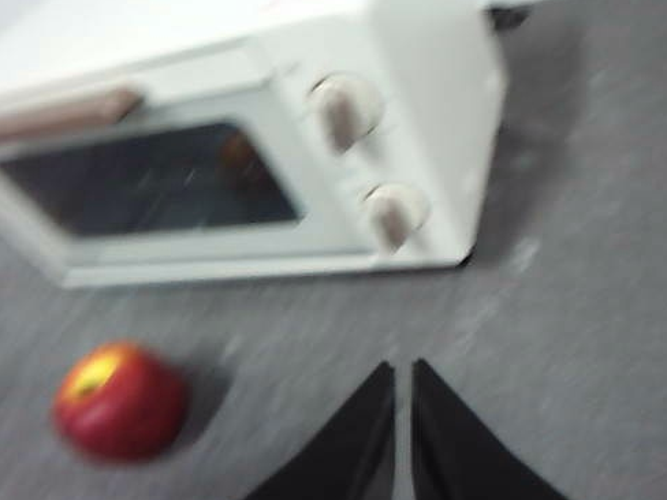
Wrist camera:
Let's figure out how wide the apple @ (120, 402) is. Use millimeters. approximately 75 mm
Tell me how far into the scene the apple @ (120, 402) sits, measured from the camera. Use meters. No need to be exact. approximately 0.36 m
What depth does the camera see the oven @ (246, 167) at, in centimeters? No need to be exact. approximately 38 cm
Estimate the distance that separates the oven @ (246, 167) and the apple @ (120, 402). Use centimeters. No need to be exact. approximately 15 cm
